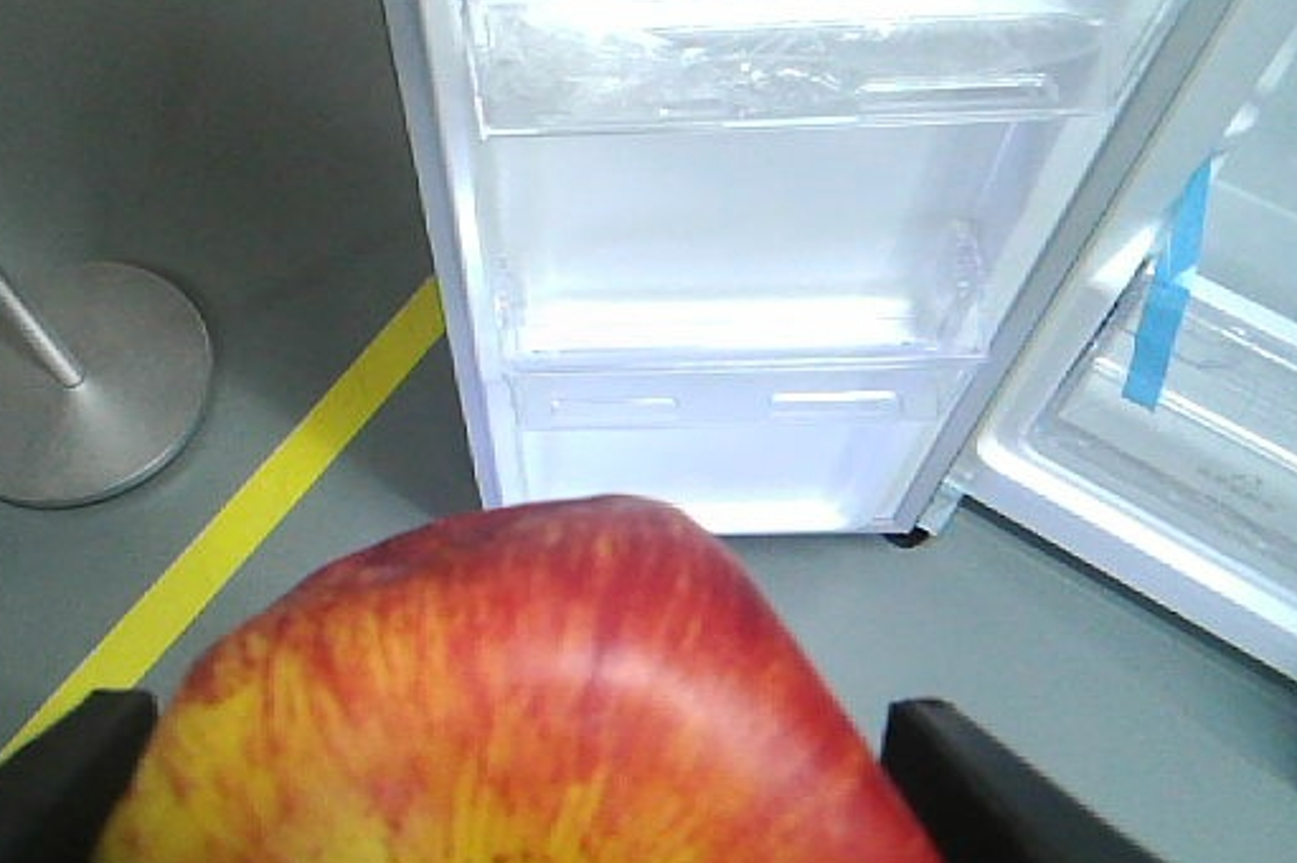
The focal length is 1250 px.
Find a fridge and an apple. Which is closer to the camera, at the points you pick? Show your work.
Fridge: pixel (816, 196), depth ≈ 69.5 cm
Apple: pixel (516, 831), depth ≈ 8.8 cm
Comparison: 8.8 < 69.5
Closer to the camera: apple
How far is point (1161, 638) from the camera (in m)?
1.124
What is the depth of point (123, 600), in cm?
119.0
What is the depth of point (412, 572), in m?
0.099
